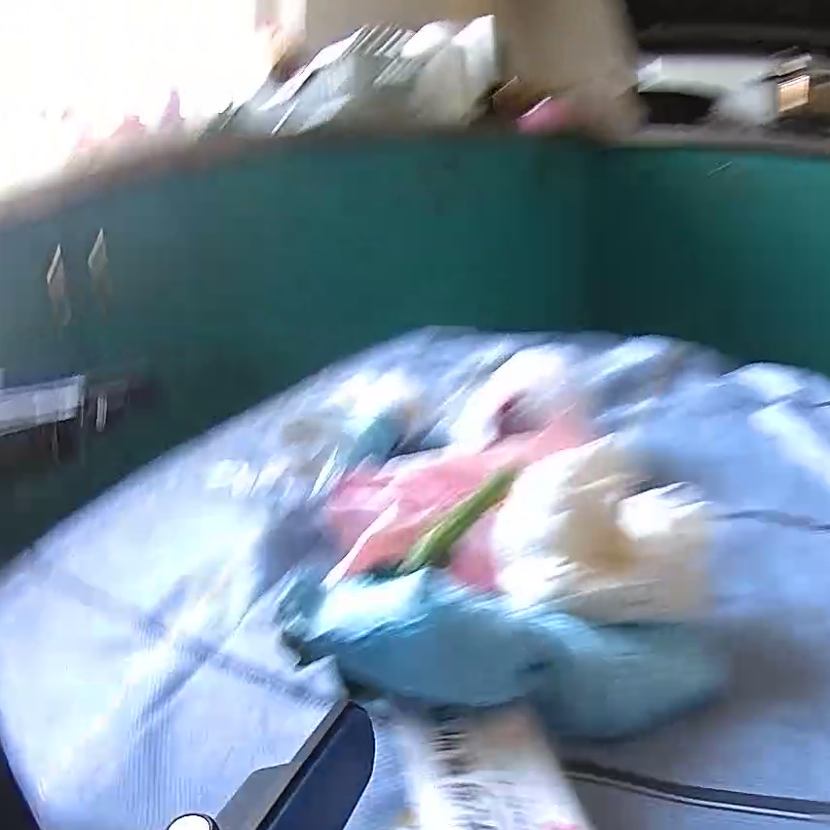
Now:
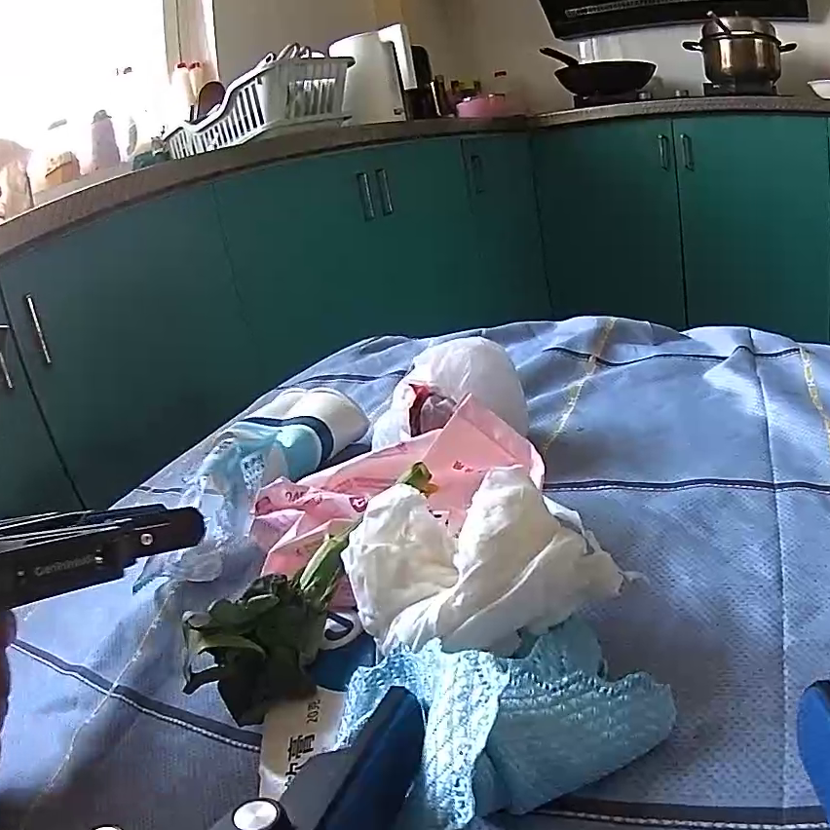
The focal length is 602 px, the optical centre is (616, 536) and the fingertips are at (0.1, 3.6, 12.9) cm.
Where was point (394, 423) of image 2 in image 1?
[478, 422]
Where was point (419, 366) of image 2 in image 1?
[506, 372]
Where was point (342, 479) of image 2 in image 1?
[435, 470]
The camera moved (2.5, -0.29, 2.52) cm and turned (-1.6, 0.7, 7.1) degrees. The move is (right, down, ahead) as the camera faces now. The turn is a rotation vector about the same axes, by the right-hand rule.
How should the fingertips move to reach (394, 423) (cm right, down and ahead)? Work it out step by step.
Same point in image 1: (478, 422)
Lens distortion: too large to triangulate
Depth ≈ 28.7 cm
Right of the camera ≈ -11.3 cm
Down from the camera ≈ -5.7 cm
From the fingertips = (right, down, depth) - fingertips = (-11.3, -5.7, 28.7) - (0.1, 3.6, 12.9) = (-11.4, -9.3, 15.8) cm
Between the fingers? no
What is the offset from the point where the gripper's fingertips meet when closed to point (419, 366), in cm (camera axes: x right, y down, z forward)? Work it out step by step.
Same point in image 1: (506, 372)
Lens distortion: too large to triangulate
Depth ≈ 29.5 cm
Right of the camera ≈ -10.3 cm
Down from the camera ≈ -8.9 cm
From the fingertips = (right, down, depth) - fingertips = (-10.3, -8.9, 29.5) - (0.1, 3.6, 12.9) = (-10.4, -12.5, 16.6) cm
Between the fingers? no
